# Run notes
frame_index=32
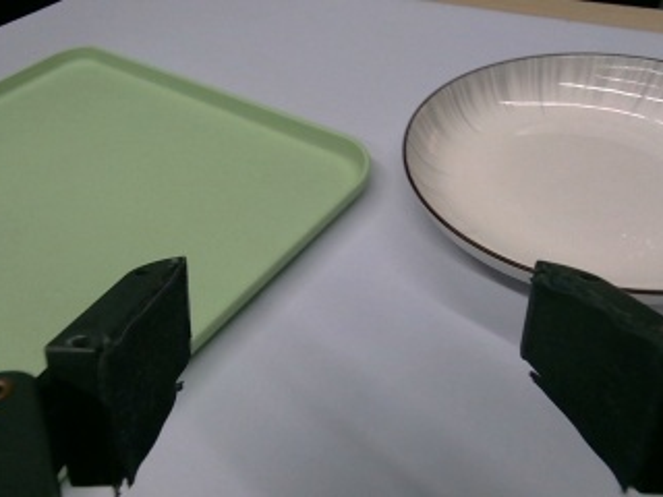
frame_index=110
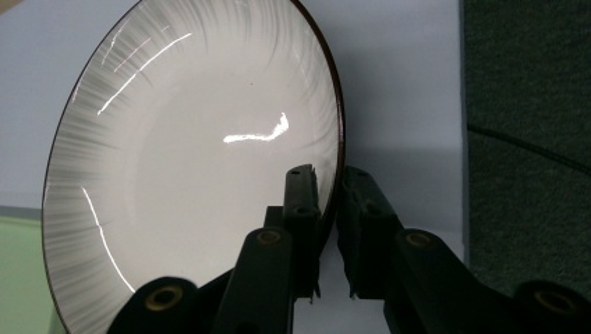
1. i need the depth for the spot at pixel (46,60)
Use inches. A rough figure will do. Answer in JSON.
{"answer_in": 11}
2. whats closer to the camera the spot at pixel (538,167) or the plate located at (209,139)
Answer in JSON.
{"answer": "plate located at (209,139)"}
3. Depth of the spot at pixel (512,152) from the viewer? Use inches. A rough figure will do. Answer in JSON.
{"answer_in": 26}
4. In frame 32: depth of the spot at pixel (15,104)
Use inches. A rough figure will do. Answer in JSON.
{"answer_in": 16}
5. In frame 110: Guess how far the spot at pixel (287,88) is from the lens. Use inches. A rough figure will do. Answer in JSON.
{"answer_in": 5}
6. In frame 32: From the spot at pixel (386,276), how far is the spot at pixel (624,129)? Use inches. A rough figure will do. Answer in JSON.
{"answer_in": 7}
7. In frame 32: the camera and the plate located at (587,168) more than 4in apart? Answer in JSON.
{"answer": true}
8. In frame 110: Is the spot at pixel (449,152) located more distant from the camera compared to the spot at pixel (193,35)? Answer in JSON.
{"answer": false}
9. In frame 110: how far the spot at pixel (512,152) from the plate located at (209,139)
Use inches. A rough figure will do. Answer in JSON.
{"answer_in": 28}
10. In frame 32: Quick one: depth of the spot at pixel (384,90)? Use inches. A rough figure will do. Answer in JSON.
{"answer_in": 13}
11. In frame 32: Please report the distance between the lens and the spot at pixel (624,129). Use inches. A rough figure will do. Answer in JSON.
{"answer_in": 11}
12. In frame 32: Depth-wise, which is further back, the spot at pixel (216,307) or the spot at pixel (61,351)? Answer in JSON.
{"answer": "spot at pixel (216,307)"}
